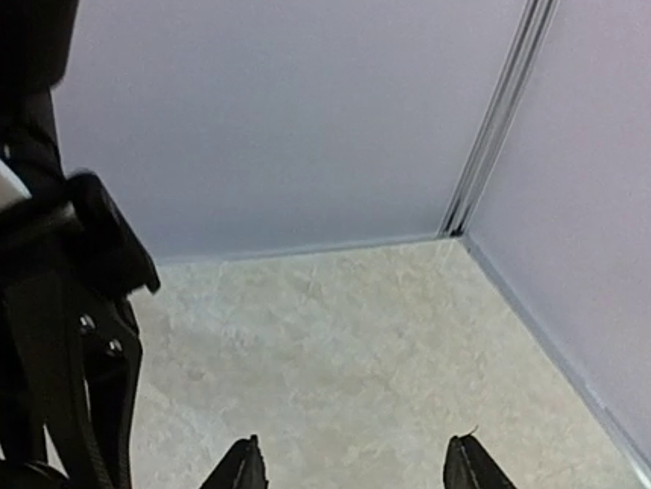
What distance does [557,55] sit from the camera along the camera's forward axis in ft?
2.127

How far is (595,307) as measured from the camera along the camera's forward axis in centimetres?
64.0

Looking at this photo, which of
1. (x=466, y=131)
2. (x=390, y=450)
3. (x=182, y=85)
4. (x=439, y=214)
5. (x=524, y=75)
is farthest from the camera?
(x=439, y=214)

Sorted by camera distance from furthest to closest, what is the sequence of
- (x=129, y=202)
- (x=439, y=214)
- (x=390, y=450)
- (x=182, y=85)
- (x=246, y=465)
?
(x=439, y=214) > (x=129, y=202) > (x=182, y=85) > (x=390, y=450) > (x=246, y=465)

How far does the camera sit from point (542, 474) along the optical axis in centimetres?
52.2

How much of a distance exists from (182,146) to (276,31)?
0.184 m

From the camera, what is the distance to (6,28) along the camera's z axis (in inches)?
5.77

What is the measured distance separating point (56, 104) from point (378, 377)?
492 mm

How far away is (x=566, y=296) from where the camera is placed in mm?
689

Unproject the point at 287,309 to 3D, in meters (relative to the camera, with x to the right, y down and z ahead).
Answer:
(-0.048, 0.082, 0.657)

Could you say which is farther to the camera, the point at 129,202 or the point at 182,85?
the point at 129,202

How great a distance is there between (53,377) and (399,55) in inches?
24.39

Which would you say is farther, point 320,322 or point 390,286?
point 390,286

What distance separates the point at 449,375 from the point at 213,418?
290 millimetres

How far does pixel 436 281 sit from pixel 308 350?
244 mm

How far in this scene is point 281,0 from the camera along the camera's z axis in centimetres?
54.3

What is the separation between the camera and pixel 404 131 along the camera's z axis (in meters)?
0.734

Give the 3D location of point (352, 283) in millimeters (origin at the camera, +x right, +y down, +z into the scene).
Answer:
(38, 54, 721)

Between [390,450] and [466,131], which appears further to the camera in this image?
[466,131]

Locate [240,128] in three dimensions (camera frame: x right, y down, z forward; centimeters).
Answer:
(-10.8, -14.5, 63.7)

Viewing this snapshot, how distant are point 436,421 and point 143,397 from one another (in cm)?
32.4

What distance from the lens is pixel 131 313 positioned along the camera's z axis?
17.8cm

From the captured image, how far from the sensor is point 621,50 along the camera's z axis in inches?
21.63
